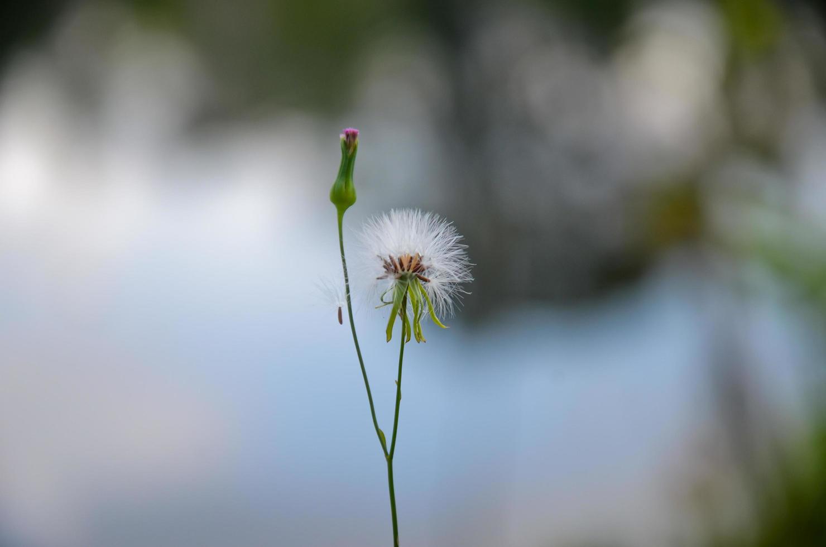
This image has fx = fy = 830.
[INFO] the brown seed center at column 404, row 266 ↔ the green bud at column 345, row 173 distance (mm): 16
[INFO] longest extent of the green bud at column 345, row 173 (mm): 12
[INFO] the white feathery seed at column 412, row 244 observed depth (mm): 122
